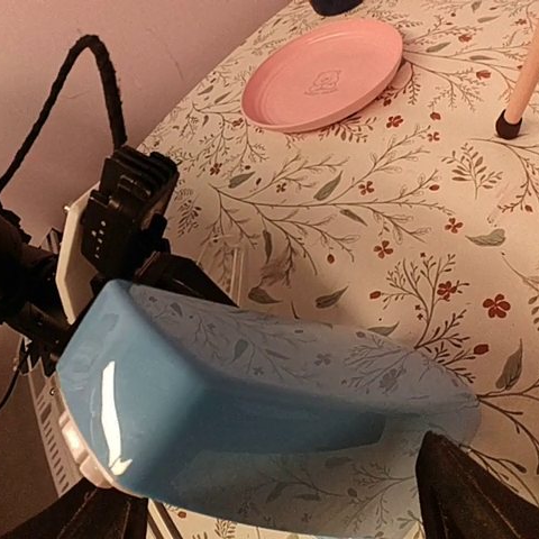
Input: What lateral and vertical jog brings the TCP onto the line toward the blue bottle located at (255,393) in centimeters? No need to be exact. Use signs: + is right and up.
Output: -1, +4
